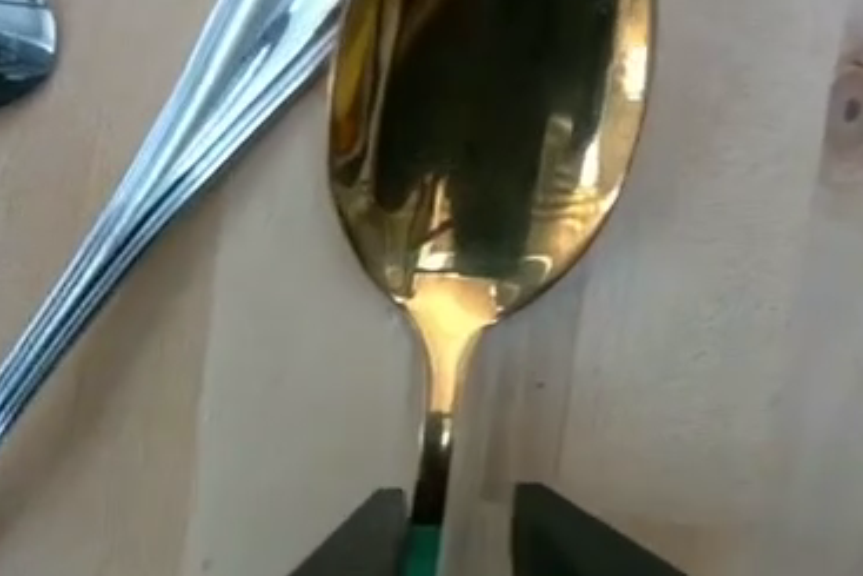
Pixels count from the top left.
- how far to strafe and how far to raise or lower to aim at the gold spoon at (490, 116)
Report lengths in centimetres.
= right: 0.3 / up: 5.4
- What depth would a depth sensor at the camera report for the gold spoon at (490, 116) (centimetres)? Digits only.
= 10.0
